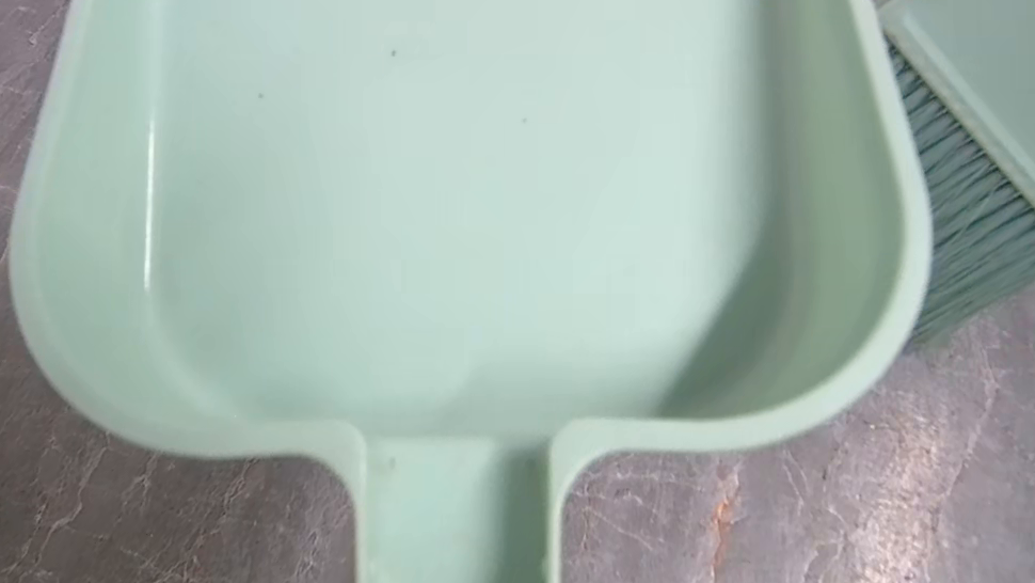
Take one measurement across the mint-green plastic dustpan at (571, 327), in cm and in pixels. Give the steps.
Physical size ≈ 12.1 cm
Edge pixels: (28, 342), (913, 319)
Size in the image = √((913 - 28)² + (342 - 319)²) = 885 px
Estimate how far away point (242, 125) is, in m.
0.140
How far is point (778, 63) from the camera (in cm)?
13.9
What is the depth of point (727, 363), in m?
0.126
